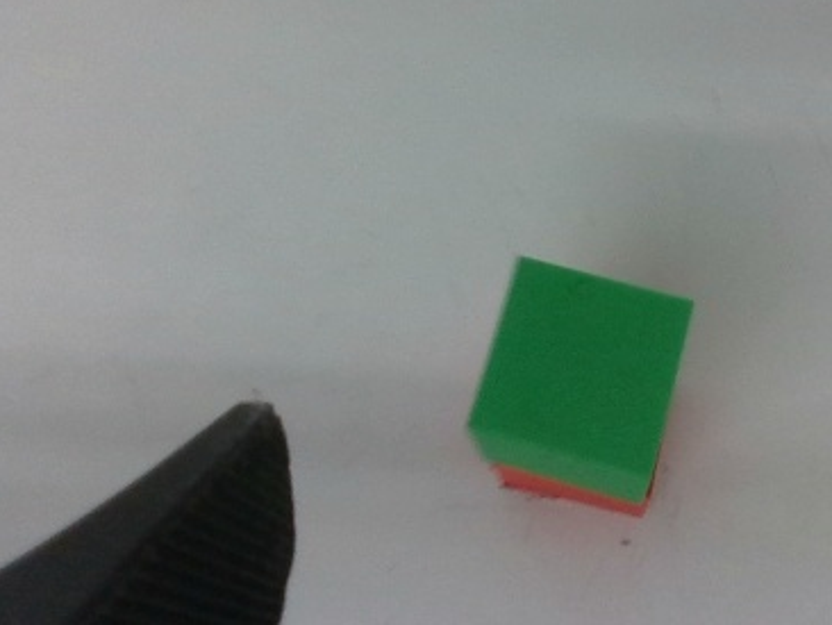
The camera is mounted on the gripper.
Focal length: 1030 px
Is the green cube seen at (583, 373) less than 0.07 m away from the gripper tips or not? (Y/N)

N

